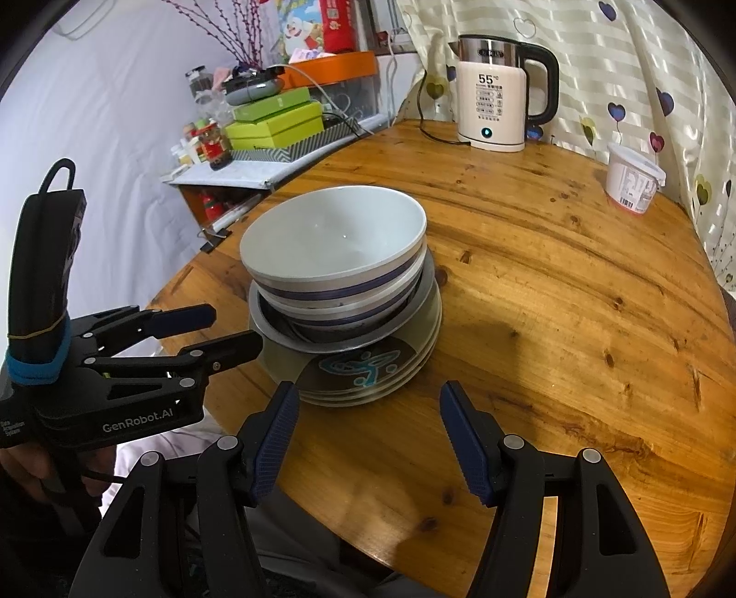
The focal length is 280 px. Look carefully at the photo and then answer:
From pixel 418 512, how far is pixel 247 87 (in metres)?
0.78

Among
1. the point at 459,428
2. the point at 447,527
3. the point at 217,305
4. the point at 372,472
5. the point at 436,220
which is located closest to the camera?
the point at 459,428

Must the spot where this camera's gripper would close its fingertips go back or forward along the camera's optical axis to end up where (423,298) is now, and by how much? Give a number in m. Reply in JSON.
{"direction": "forward", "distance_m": 0.036}

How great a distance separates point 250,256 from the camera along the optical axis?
15.3 centimetres

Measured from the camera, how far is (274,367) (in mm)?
186

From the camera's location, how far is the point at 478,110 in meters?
0.39

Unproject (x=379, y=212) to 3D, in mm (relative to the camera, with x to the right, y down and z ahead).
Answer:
(8, -71, 193)

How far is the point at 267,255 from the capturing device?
0.574 feet

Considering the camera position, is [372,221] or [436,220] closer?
[372,221]

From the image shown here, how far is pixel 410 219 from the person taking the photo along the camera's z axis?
0.17 metres

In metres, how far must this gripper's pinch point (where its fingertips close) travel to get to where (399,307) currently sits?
0.05

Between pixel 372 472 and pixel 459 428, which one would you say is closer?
pixel 459 428

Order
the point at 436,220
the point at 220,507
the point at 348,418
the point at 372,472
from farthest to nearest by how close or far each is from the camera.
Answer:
1. the point at 436,220
2. the point at 348,418
3. the point at 372,472
4. the point at 220,507

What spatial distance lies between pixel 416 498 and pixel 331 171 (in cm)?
47.9

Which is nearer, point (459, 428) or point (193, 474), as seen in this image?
point (193, 474)

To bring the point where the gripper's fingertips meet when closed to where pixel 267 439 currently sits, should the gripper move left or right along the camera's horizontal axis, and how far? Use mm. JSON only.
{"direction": "left", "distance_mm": 33}

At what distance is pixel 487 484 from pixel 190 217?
1.28 meters

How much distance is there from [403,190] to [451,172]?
0.309 ft

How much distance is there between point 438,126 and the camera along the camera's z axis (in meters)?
0.56

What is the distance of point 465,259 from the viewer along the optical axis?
26.6 cm

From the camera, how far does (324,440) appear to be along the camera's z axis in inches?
7.10

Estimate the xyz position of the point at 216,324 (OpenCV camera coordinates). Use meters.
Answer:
(-0.158, 0.013, 0.267)

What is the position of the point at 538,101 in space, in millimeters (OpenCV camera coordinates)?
(357, -438, 383)

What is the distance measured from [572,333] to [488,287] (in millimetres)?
89

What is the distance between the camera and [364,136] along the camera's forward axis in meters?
0.63

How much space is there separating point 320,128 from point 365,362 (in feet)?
2.06

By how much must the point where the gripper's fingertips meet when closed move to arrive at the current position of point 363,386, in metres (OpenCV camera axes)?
(-0.004, 0.008, 0.038)
